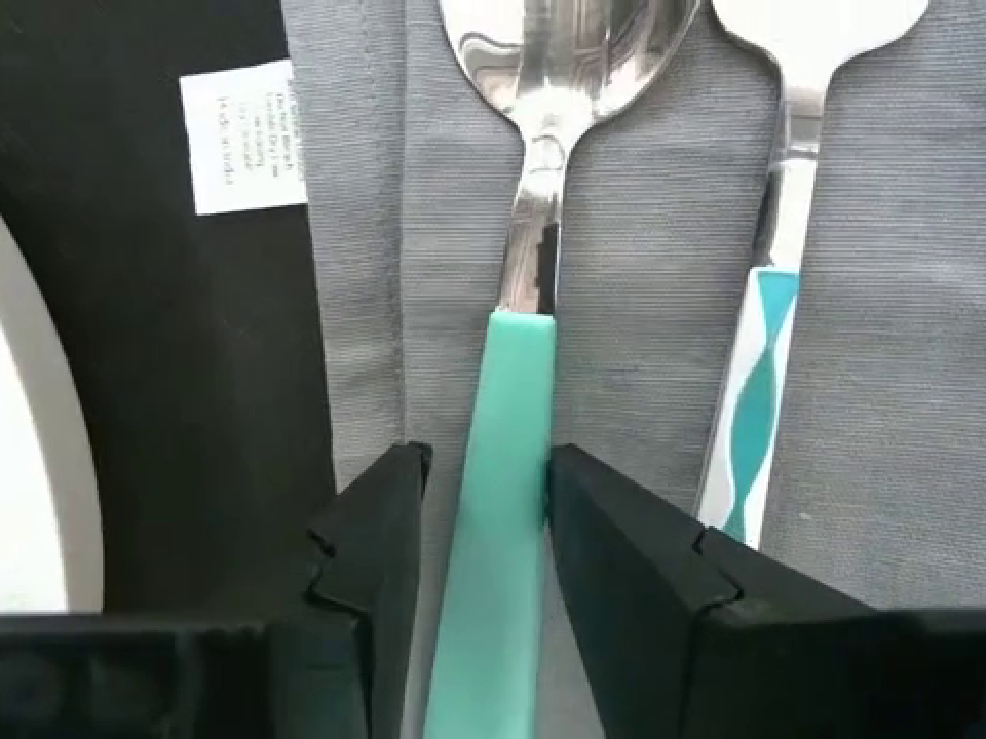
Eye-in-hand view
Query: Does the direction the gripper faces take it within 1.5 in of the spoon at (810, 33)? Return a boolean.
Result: False
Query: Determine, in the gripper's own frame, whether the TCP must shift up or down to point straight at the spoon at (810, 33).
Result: It's up.
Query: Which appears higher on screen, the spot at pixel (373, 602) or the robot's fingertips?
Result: In the photo, the robot's fingertips appear higher than the spot at pixel (373, 602).
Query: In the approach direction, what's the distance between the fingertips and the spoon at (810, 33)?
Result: 0.007 m ahead.
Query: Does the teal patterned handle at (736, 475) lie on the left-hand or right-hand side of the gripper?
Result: I'd say right.
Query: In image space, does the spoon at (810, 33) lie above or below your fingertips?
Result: The spoon at (810, 33) appears above the fingertips in the image.
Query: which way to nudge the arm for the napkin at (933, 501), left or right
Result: Confirmed: right.
